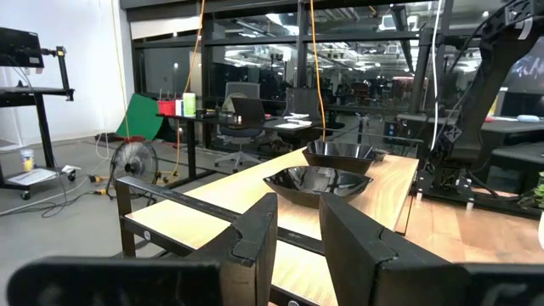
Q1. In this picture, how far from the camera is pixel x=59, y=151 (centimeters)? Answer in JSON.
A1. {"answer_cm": 383.4}

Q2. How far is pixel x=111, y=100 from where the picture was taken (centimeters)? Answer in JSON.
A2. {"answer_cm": 428.3}

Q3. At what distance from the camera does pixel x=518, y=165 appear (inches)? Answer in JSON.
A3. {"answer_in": 37.9}

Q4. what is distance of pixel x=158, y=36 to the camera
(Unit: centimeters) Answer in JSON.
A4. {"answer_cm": 445.7}

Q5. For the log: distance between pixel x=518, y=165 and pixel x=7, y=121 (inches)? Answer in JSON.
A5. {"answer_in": 189.5}

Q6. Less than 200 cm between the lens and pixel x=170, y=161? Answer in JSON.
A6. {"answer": false}

